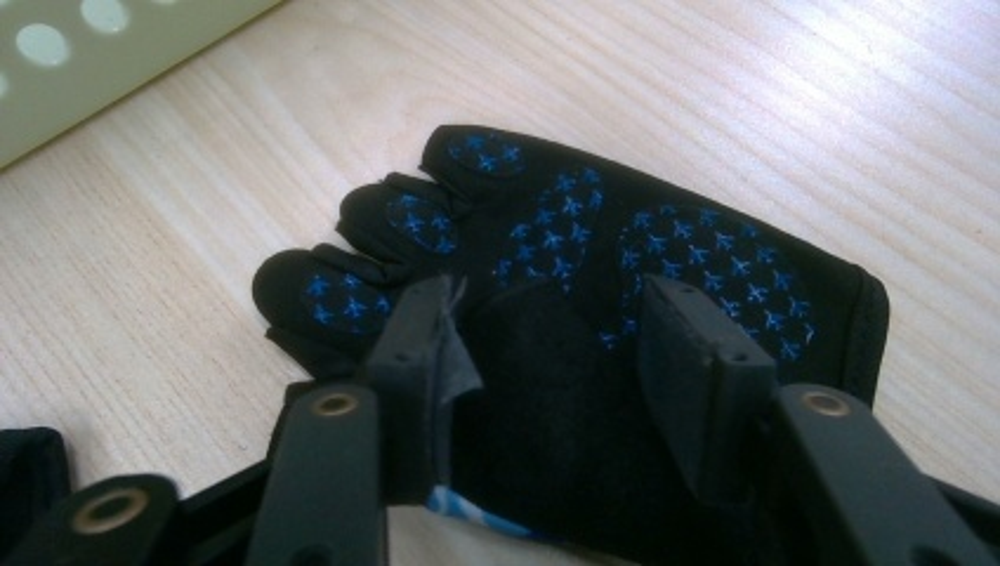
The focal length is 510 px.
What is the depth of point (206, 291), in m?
0.120
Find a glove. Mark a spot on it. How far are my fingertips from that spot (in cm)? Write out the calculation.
Where the fingertips would meet: at (539, 312), depth ≈ 11.2 cm
Glove: at (545, 225), depth ≈ 10.3 cm
Forward = object depth - fingertip depth = 10.3 - 11.2 = -0.9 cm
Right of the fingertips ≈ 0.1 cm
Down from the fingertips ≈ -1.8 cm
Straight-line distance = √(forward² + right² + down²) = √((-0.9)² + 0.1² + (-1.8)²) = 2.0 cm
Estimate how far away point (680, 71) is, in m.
0.146
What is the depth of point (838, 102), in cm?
14.2
